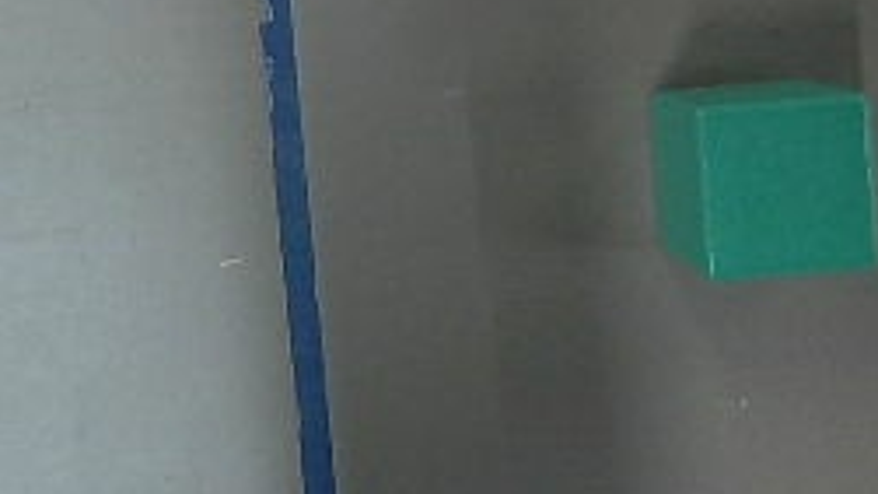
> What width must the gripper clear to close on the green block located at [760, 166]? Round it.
About 0.06m.
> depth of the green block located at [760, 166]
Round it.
About 0.45m.
